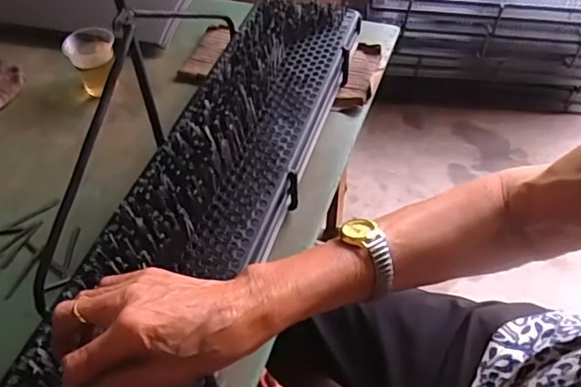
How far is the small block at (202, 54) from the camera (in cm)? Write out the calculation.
Opposite edges: (224, 26), (184, 82)
Actual size ≈ 10.2 cm
Size in the image = √((224 − 184)² + (82 − 26)²) = 69 px
Focal length ≈ 530 px
Distance from the camera = focal length × actual size ÷ size in the image = 530 × 10.2 ÷ 69 = 78.3 cm
